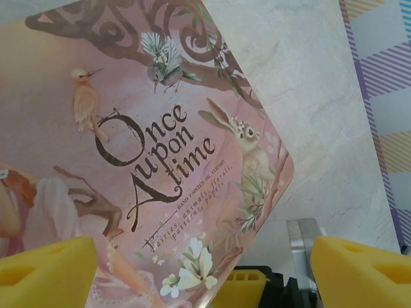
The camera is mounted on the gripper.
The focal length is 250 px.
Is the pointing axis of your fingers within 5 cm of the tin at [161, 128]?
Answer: yes
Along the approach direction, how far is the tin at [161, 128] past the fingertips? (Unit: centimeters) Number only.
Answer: 7.1
